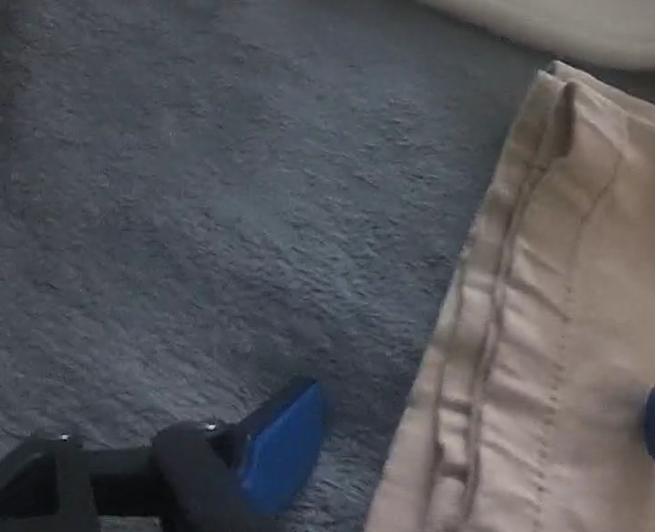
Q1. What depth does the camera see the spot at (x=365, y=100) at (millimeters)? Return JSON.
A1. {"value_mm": 191}

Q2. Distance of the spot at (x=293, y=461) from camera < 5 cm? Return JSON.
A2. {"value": false}

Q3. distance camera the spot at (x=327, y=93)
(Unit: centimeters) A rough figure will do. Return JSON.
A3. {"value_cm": 19}

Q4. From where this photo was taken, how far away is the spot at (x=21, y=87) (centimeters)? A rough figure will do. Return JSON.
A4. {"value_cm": 17}

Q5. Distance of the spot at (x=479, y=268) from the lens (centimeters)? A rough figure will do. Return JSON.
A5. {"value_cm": 15}

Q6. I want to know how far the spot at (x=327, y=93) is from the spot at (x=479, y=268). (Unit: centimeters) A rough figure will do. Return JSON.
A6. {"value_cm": 7}

